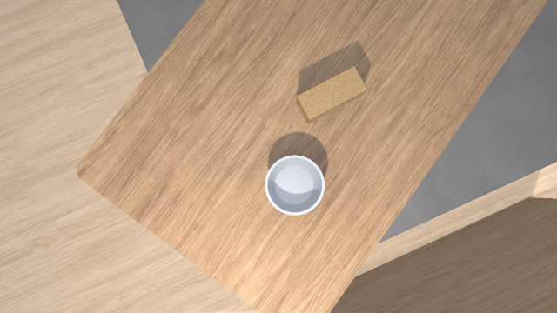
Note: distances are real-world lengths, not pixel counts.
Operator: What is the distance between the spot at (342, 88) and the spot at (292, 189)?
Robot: roughly 0.16 m
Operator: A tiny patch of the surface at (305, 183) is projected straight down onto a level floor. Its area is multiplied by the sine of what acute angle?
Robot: roughly 90°
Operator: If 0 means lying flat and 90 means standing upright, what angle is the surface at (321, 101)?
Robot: roughly 0°
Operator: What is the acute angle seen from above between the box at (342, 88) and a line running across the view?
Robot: roughly 28°
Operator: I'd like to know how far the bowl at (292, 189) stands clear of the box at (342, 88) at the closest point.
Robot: roughly 0.05 m
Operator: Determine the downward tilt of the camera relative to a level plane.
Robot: roughly 86°
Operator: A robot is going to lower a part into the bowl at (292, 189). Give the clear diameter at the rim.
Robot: roughly 0.08 m
